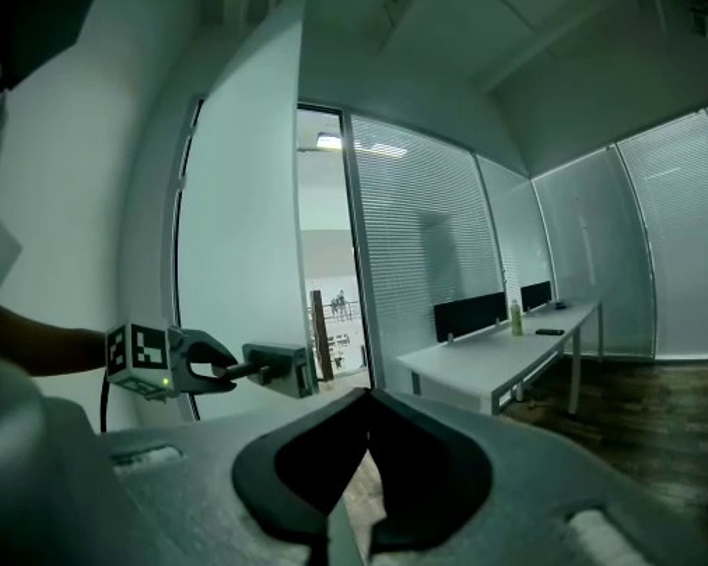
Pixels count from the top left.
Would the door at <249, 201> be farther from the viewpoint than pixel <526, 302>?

No.

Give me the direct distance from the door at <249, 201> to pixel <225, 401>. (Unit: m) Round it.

Around 0.94 meters.

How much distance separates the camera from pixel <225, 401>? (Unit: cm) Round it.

Around 83 centimeters.

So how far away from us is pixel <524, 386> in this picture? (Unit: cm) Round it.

Around 145 centimeters.

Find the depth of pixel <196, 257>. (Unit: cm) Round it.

Around 84 centimeters.

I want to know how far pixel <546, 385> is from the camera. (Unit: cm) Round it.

Around 147 centimeters.

